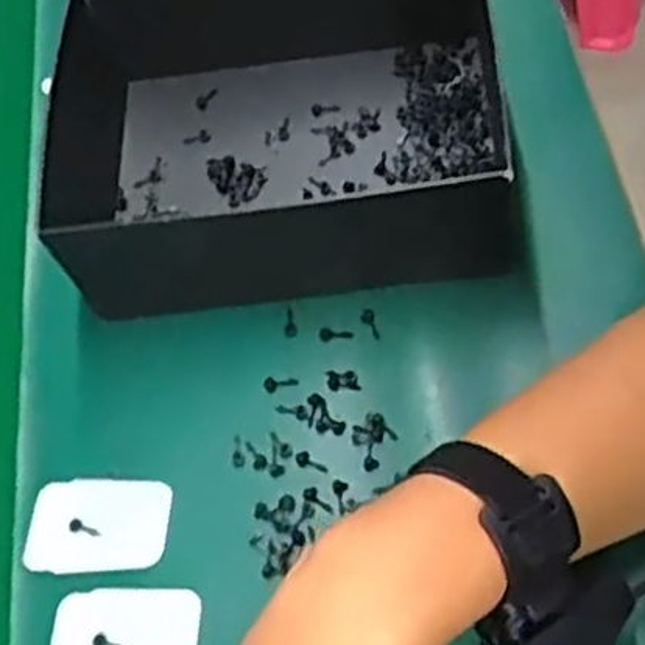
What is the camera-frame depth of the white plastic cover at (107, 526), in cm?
47.8
